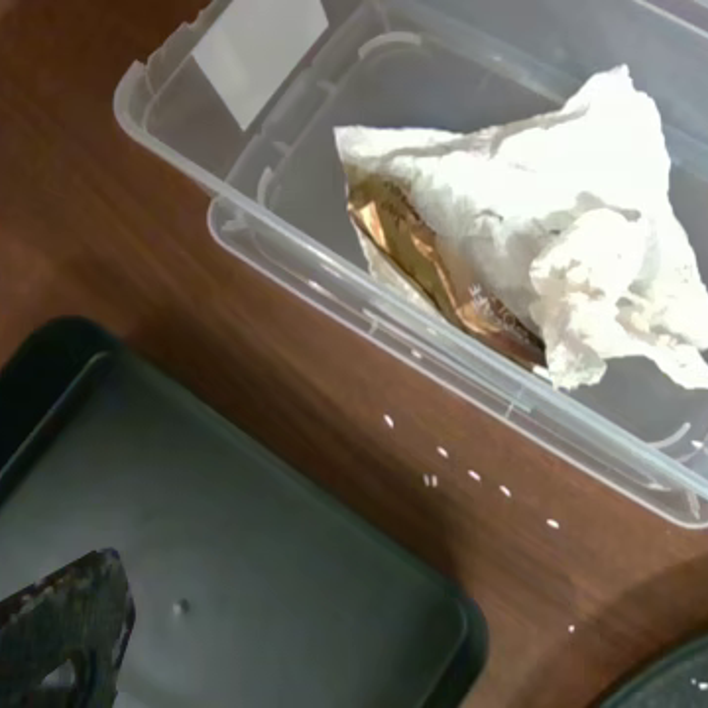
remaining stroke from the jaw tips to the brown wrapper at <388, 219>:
10 inches.
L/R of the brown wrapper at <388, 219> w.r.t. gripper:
Left.
